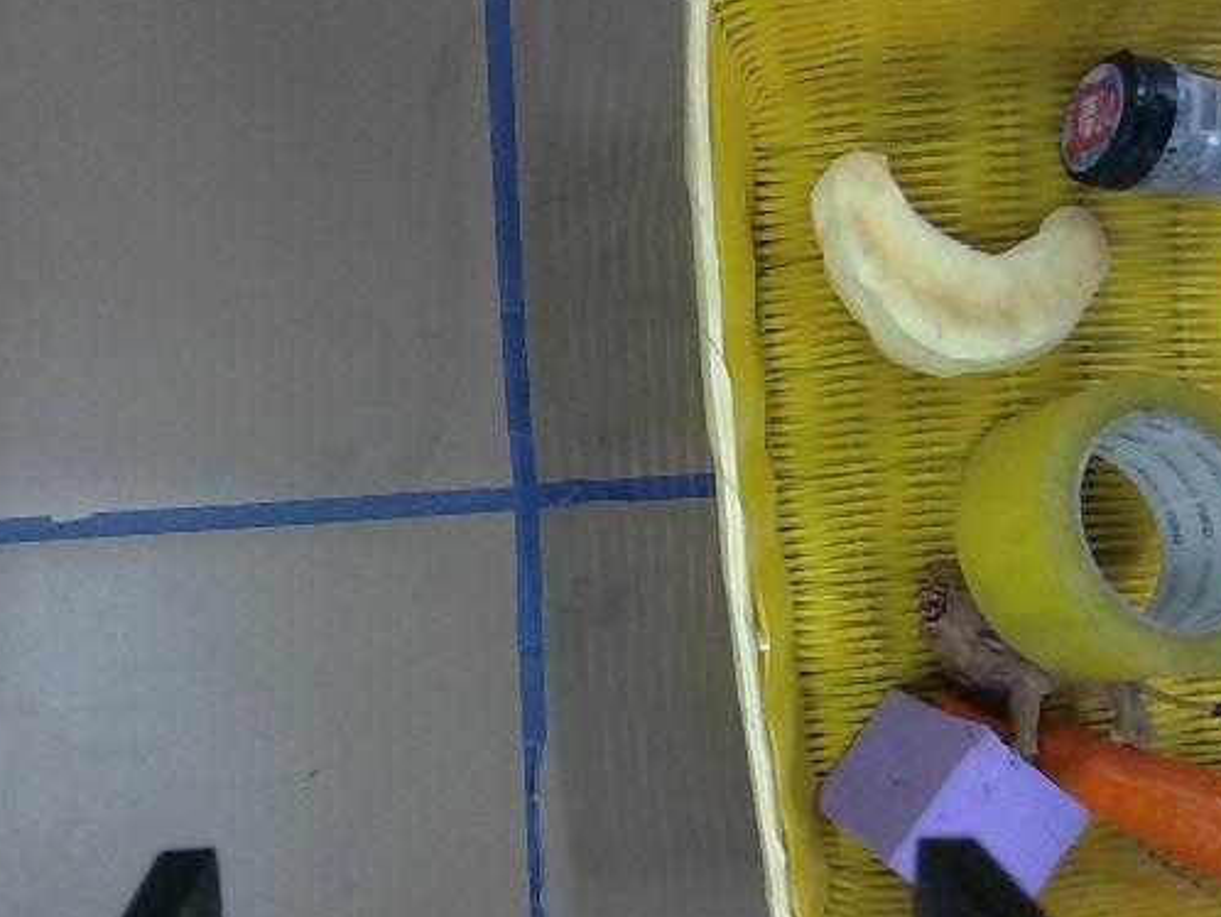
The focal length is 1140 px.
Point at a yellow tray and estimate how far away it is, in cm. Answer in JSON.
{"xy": [937, 52], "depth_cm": 44.0}
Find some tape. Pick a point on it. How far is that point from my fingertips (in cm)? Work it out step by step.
Where the fingertips would meet: at (560, 869), depth ≈ 16.0 cm
Tape: at (1182, 445), depth ≈ 42.4 cm
Ahead = object depth - fingertip depth = 42.4 - 16.0 = 26.4 cm
Right of the fingertips ≈ 25.3 cm
Down from the fingertips ≈ -6.3 cm
Total distance = sqrt(ahead^2 + right^2 + down^2) = sqrt(26.4^2 + 25.3^2 + (-6.3)^2) = 37.1 cm
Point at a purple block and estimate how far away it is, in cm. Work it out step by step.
Position in the image: (925, 773)
Edge pixels: (903, 876), (1001, 741)
Apparent size = sqrt((1001 - 903)^2 + (876 - 741)^2) = 167 px
True size ≈ 5.9 cm
Depth = focal length * true size / apparent size = 1140 * 5.9 / 167 = 40.3 cm
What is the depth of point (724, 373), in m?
0.390
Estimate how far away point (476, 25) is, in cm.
44.1
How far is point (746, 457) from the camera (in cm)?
40.8
